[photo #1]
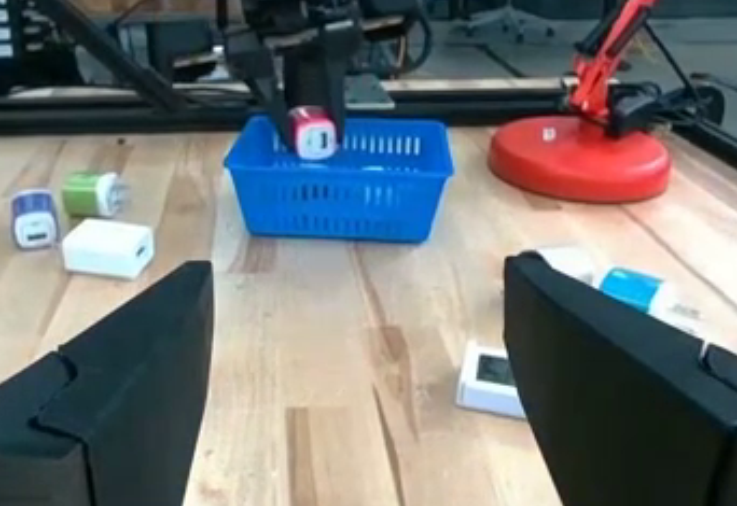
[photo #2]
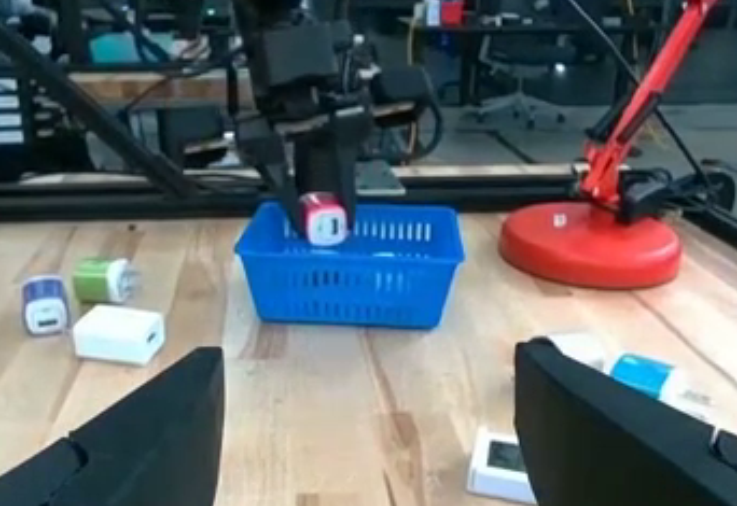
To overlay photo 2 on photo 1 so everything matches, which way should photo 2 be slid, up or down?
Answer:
Up.
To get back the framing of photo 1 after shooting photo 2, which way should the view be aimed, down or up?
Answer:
Down.
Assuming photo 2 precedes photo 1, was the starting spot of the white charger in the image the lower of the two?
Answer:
Yes.
